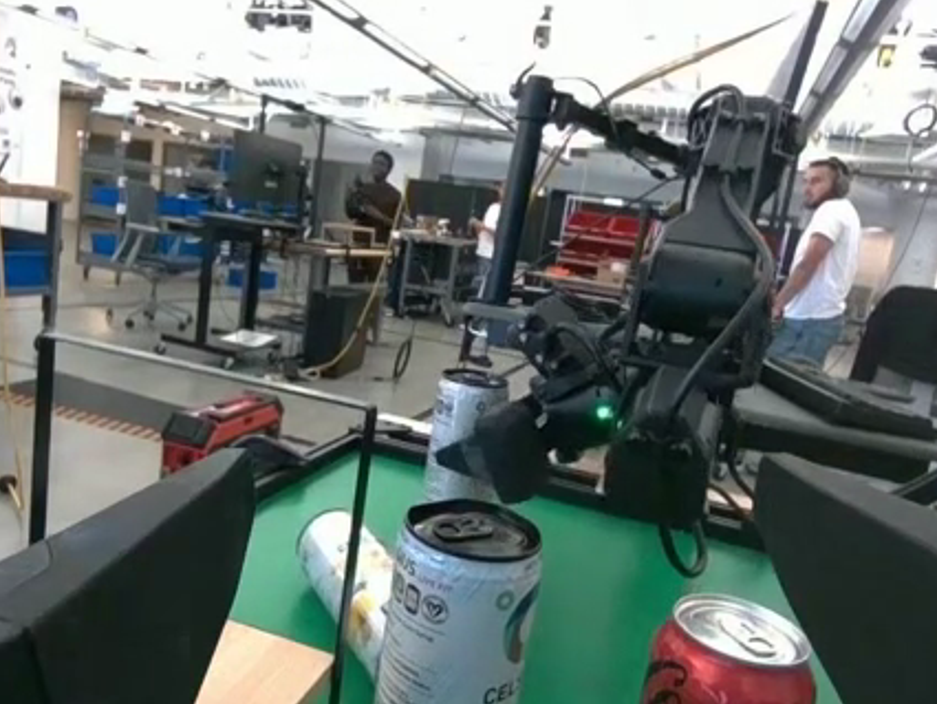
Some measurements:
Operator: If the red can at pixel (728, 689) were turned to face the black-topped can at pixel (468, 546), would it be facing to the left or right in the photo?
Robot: left
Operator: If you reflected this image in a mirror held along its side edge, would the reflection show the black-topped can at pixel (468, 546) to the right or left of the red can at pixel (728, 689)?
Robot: right
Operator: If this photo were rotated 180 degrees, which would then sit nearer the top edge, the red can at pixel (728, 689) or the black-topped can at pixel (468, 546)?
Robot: the red can
